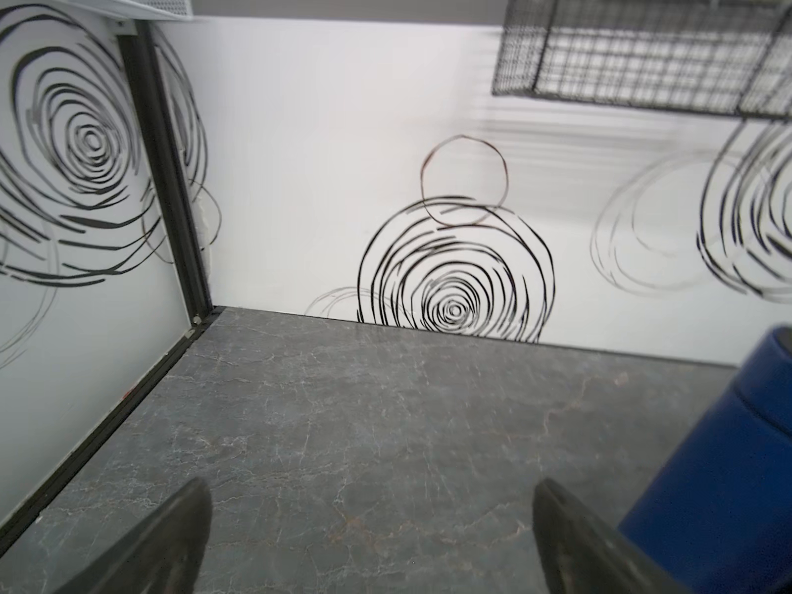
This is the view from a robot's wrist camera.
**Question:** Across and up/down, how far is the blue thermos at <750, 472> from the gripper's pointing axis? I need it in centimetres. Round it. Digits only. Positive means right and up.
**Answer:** [18, -5]

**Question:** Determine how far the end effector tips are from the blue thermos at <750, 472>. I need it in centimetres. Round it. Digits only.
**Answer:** 20

